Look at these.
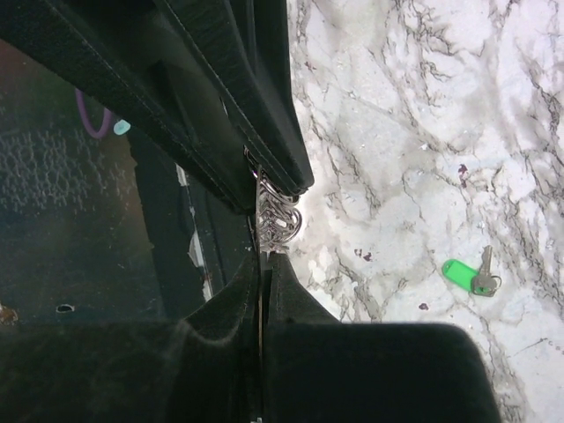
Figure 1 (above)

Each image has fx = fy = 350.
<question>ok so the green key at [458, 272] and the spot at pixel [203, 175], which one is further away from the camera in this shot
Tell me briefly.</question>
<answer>That's the green key at [458, 272].</answer>
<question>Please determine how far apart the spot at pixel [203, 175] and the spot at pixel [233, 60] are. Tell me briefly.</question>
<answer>They're about 3.5 centimeters apart.</answer>
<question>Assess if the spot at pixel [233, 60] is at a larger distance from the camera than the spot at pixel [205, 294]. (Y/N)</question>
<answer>N</answer>
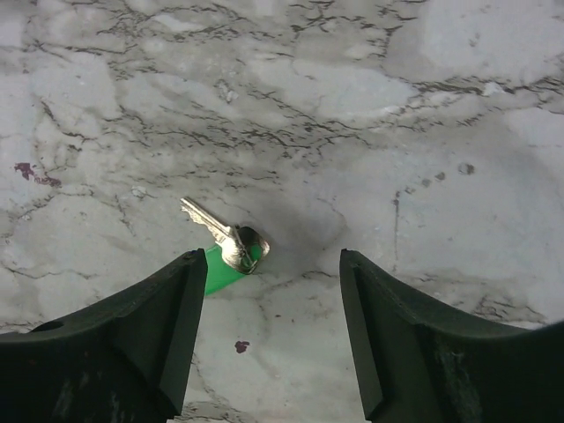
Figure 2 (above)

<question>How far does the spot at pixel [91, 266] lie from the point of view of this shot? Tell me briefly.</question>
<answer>Looks like 19.3 centimeters.</answer>
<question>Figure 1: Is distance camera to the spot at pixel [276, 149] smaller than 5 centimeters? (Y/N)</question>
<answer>N</answer>
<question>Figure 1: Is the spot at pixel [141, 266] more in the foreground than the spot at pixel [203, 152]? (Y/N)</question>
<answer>N</answer>
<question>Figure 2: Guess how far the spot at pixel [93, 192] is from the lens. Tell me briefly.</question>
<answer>18.1 centimeters or so.</answer>
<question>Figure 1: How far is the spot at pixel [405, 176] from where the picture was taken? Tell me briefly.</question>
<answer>37.1 centimeters from the camera.</answer>
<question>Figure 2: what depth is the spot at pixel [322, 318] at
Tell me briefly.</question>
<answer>I'd estimate 19.5 centimeters.</answer>
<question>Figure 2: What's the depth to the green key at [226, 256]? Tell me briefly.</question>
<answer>Close to 18.4 centimeters.</answer>
